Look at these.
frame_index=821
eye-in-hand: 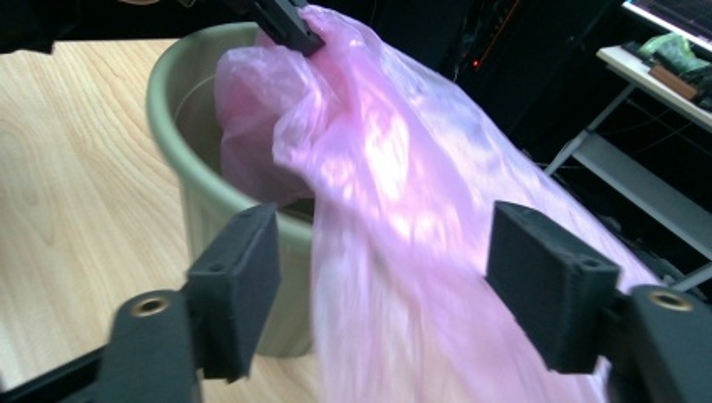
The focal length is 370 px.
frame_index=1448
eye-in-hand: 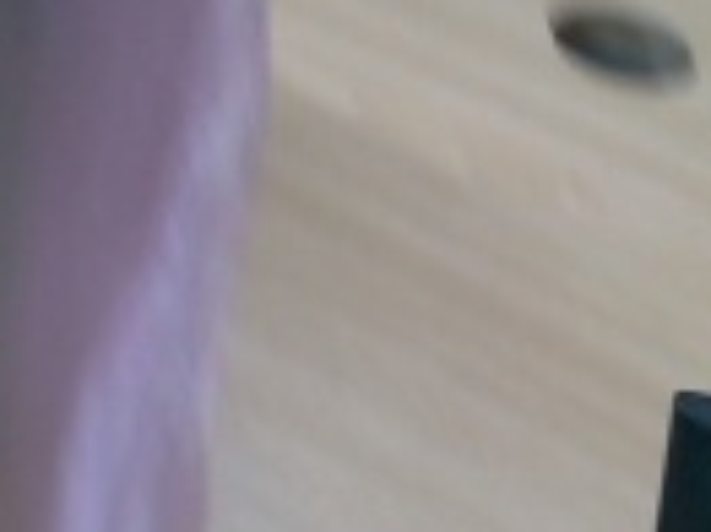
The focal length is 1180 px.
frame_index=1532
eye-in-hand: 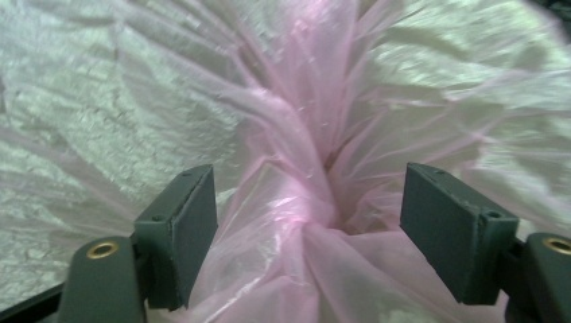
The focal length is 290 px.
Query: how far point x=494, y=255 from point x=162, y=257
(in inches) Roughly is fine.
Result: 3 in
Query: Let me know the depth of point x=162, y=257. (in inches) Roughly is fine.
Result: 3 in
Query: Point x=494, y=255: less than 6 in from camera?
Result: Yep
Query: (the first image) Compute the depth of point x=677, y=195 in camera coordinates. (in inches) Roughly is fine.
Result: 63 in
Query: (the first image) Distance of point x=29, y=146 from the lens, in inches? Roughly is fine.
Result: 14 in
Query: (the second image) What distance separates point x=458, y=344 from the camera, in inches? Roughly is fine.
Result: 12 in
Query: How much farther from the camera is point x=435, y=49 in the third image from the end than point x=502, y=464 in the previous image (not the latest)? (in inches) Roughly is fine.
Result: 54 in
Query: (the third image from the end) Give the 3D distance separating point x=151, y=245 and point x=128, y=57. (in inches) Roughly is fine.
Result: 13 in
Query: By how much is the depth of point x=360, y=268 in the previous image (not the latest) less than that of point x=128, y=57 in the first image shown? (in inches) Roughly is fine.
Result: 8 in
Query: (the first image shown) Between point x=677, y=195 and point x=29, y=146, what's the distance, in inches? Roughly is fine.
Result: 84 in
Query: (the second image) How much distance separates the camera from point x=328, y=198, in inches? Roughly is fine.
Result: 13 in
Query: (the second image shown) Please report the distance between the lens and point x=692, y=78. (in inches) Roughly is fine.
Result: 16 in
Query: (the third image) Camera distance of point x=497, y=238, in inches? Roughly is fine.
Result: 3 in
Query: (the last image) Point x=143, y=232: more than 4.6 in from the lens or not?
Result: Nope
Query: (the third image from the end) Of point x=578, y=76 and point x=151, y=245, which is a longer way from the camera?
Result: Point x=578, y=76
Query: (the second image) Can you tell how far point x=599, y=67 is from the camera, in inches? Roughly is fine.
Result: 16 in
